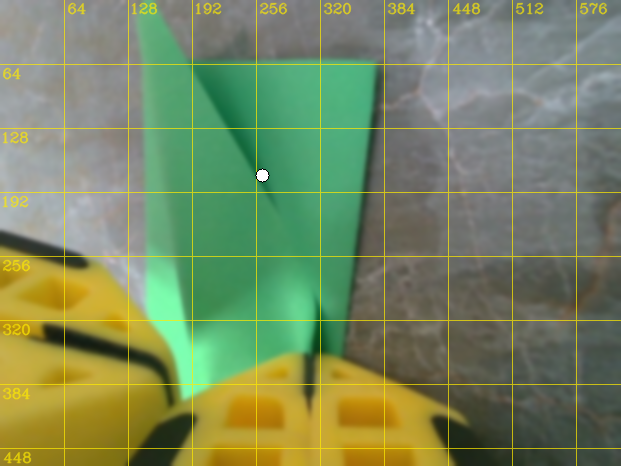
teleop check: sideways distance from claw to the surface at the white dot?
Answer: 1.3 centimeters to the left, more or less.
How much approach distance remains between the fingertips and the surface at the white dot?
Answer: About 2.0 centimeters along the axis.
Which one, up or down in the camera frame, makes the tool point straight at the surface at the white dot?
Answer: Up, toward the surface at the white dot.
